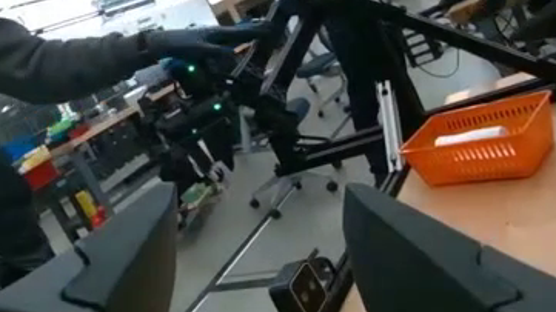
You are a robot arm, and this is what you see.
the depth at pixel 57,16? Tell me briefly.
I'd say 4.49 m.
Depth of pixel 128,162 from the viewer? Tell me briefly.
3.66 m or so.
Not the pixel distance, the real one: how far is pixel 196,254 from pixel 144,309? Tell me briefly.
Roughly 3.27 m in a straight line.
